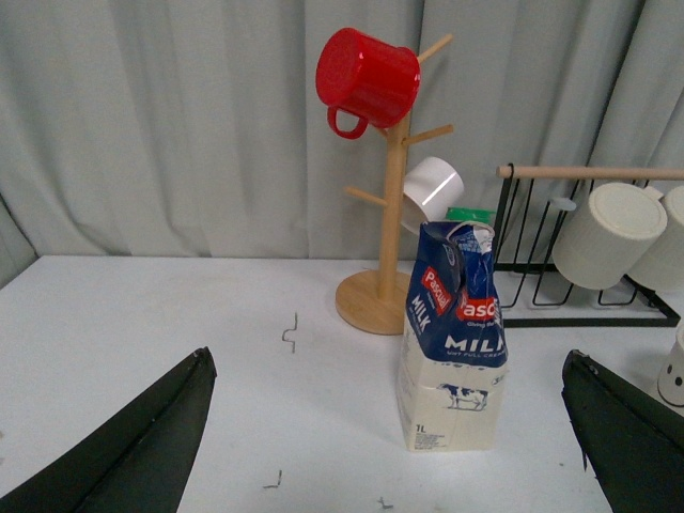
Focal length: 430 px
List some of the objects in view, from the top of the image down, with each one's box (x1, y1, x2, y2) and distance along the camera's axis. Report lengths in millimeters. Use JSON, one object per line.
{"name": "red mug", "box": [315, 28, 420, 139], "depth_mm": 354}
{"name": "wooden mug tree", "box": [336, 34, 453, 335], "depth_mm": 528}
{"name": "white mug", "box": [402, 157, 464, 234], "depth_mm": 476}
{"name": "black metal dish rack", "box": [493, 165, 684, 328], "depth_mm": 600}
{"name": "white mug", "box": [553, 183, 667, 290], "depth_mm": 416}
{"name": "white mug", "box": [628, 186, 684, 292], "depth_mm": 458}
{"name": "blue and white milk carton", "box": [397, 222, 508, 452], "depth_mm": 314}
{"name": "white mug", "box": [649, 325, 684, 416], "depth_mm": 379}

